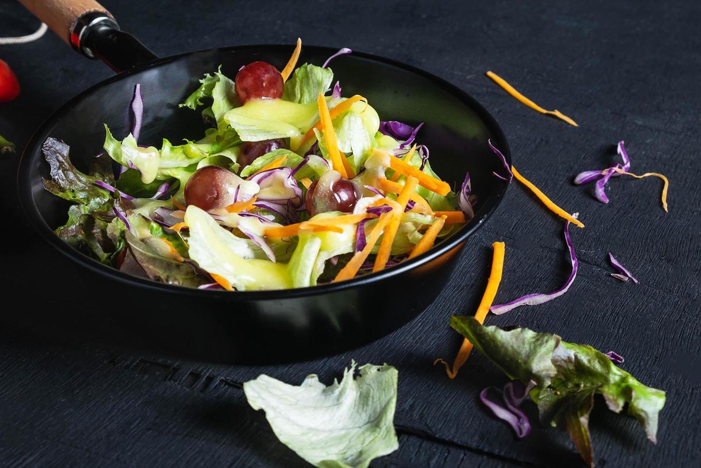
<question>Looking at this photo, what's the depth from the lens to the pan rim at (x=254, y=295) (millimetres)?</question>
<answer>448 millimetres</answer>
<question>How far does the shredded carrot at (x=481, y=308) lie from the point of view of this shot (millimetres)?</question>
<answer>523 millimetres</answer>
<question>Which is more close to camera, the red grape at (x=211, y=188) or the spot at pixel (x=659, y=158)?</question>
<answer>the red grape at (x=211, y=188)</answer>
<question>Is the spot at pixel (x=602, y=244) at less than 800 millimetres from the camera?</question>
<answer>yep</answer>
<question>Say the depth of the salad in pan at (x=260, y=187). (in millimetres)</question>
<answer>529 millimetres</answer>
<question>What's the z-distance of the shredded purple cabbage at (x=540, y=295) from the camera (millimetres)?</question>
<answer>532 millimetres</answer>
